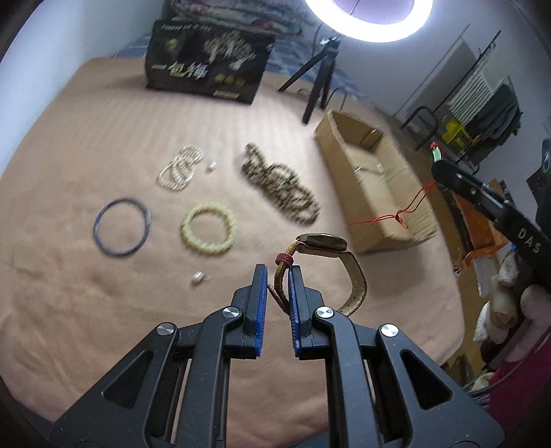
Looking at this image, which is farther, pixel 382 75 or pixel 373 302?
pixel 382 75

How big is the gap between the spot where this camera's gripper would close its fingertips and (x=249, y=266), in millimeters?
101

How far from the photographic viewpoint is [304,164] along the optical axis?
339 millimetres

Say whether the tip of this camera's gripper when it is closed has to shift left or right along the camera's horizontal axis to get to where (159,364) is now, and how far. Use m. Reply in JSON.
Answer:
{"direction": "left", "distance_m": 0.036}

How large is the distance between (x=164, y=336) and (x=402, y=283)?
0.347 meters

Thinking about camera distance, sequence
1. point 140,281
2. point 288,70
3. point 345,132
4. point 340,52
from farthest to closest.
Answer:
point 340,52, point 288,70, point 345,132, point 140,281

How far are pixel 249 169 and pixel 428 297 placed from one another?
0.390 metres

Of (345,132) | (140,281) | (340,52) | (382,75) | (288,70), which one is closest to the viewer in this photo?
(140,281)

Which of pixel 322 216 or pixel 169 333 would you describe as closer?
pixel 169 333

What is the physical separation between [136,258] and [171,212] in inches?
2.63

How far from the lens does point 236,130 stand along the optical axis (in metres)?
0.325

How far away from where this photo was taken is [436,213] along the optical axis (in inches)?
46.03

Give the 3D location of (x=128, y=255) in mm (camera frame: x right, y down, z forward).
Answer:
(-154, 39, 180)

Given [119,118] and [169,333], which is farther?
[119,118]

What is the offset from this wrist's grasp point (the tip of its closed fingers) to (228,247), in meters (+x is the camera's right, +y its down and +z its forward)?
(-0.052, -0.002, 0.097)

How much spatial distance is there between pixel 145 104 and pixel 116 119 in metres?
0.063

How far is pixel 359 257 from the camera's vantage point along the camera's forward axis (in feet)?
0.934

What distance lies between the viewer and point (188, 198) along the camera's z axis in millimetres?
238

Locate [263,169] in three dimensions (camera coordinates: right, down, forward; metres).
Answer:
(-0.017, -0.068, 0.293)

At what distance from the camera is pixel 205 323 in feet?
0.232

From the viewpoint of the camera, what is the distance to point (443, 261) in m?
0.378

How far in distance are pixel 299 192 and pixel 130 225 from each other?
22.8 cm

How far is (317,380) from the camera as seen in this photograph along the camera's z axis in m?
0.184

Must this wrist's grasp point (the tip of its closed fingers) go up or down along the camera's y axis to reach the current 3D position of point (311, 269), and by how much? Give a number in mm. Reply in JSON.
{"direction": "down", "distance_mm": 27}

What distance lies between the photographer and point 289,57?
0.699m

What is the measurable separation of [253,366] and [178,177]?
234 mm

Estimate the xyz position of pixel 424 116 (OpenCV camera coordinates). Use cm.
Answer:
(153.9, -105.5, 162.0)
